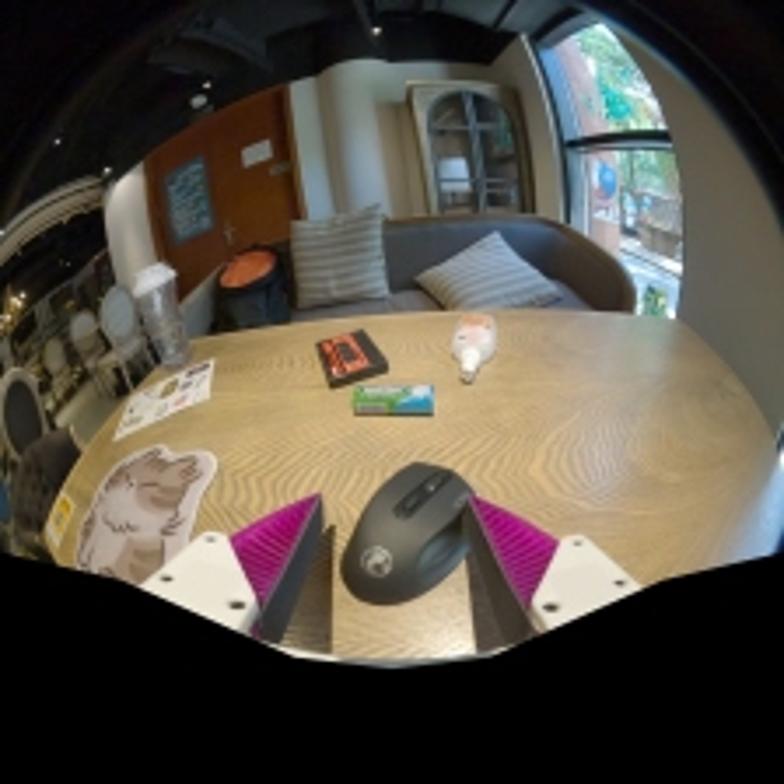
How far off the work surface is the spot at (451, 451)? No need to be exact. 0 cm
